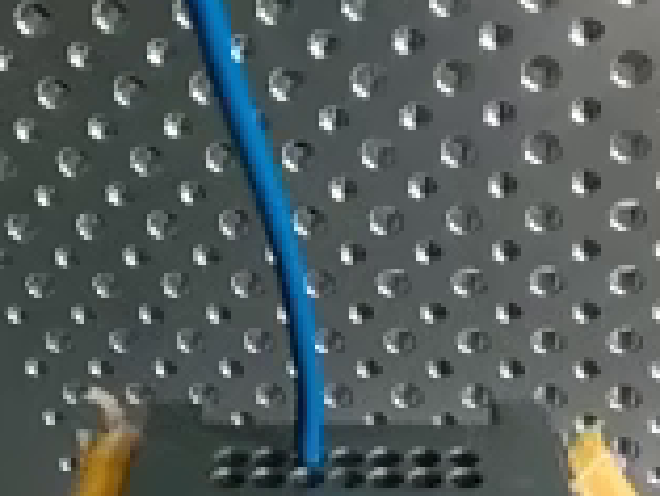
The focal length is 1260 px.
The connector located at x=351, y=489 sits 115 millimetres from the camera.
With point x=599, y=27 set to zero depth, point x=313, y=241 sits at 44 millimetres.
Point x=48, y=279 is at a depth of 359 millimetres.
